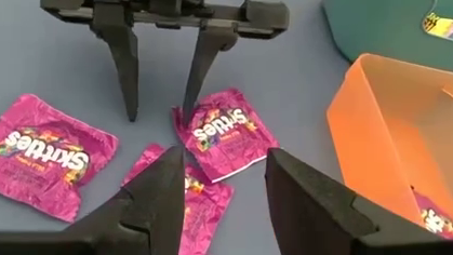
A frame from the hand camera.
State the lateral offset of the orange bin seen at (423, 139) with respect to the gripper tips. Right: 21.5 cm.
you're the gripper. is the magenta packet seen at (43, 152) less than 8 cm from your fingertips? Nope.
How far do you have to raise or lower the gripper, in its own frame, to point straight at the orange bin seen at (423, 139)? Down: 10.5 cm.
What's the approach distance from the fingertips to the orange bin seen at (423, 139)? Approximately 21.5 cm.
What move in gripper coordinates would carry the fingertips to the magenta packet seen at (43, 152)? Left: 11.3 cm, down: 6.1 cm, forward: 11.1 cm.
